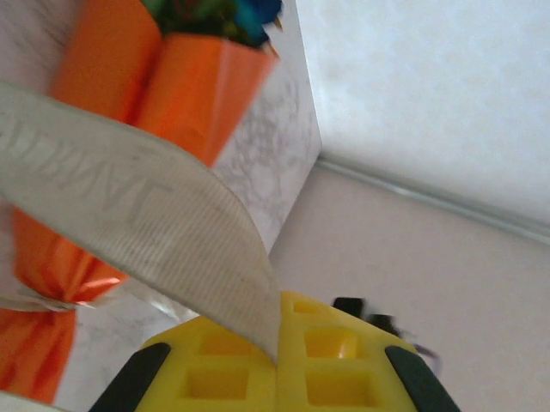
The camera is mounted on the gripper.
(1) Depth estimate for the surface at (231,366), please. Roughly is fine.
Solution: 2 inches
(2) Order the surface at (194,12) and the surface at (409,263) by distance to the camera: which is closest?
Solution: the surface at (194,12)
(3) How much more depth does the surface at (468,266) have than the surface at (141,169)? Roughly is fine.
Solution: 27 inches
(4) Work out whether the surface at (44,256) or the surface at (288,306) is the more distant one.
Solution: the surface at (44,256)
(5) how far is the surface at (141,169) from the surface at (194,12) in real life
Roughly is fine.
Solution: 10 inches
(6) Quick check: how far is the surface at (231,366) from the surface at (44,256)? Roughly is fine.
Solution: 8 inches
